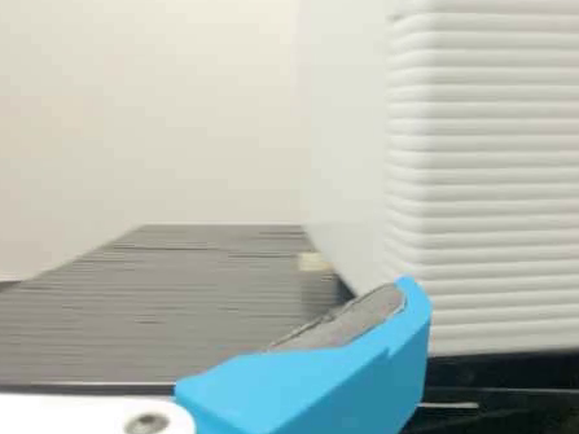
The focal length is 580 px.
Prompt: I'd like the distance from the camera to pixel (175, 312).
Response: 18.9 inches

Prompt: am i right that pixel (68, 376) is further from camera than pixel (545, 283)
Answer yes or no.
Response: yes

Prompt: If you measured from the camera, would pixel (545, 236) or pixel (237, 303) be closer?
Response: pixel (545, 236)

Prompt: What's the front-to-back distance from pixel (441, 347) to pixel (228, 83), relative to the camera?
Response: 25.3 inches

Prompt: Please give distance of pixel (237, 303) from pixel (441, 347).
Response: 10.0 inches

